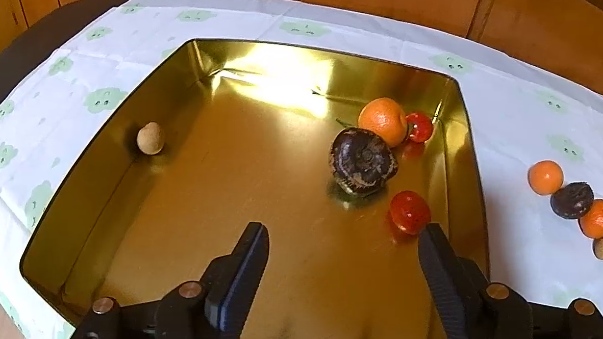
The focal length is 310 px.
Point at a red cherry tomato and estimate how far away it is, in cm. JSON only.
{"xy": [408, 207], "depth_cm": 20.8}
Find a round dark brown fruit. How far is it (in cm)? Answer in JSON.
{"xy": [363, 163], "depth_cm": 22.2}
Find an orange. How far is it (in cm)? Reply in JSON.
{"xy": [383, 115], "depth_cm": 24.5}
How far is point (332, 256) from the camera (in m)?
0.206
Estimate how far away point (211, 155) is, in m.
0.251
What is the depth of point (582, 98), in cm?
41.6
